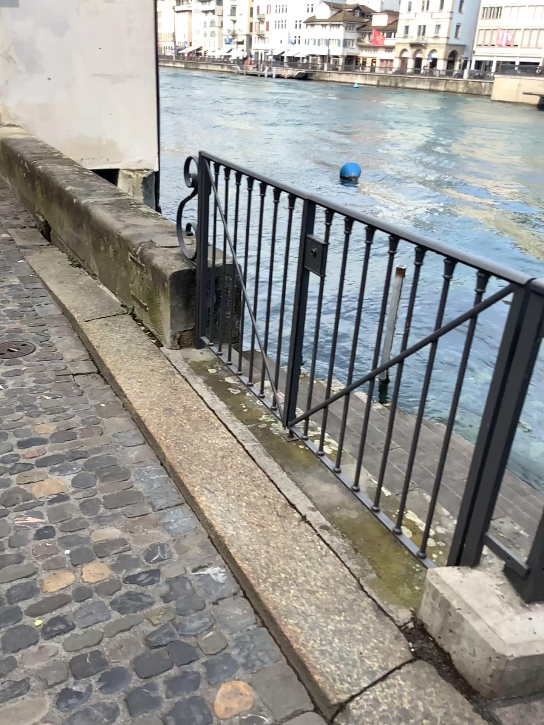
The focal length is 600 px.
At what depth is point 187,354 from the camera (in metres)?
3.24

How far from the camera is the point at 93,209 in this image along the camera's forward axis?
14.4 ft

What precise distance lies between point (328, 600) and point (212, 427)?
40.7 inches

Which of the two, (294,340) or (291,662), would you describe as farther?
(294,340)

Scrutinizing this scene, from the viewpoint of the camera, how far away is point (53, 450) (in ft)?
8.32

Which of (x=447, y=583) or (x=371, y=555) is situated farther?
(x=371, y=555)

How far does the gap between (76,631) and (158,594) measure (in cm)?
26

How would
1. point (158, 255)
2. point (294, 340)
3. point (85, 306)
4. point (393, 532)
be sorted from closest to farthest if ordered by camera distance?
point (393, 532), point (294, 340), point (158, 255), point (85, 306)

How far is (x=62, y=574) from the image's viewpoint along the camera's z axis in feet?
6.21

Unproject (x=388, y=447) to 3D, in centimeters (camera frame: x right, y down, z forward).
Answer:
(55, 44, 282)

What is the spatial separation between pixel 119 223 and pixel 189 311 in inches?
48.8

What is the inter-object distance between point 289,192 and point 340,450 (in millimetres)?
1082

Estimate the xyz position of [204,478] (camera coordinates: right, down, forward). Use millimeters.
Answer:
(-259, 481, 2324)

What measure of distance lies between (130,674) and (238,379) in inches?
63.3

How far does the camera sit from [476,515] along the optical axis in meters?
1.61

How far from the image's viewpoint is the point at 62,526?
2096 millimetres

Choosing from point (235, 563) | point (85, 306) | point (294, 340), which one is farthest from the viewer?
point (85, 306)

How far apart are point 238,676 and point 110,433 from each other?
4.47 ft

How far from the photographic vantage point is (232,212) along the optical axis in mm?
2764

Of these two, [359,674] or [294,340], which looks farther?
[294,340]

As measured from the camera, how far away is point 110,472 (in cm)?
242

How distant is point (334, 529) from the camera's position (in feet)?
6.81

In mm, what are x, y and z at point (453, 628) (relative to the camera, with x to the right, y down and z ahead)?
(488, 733, 1604)
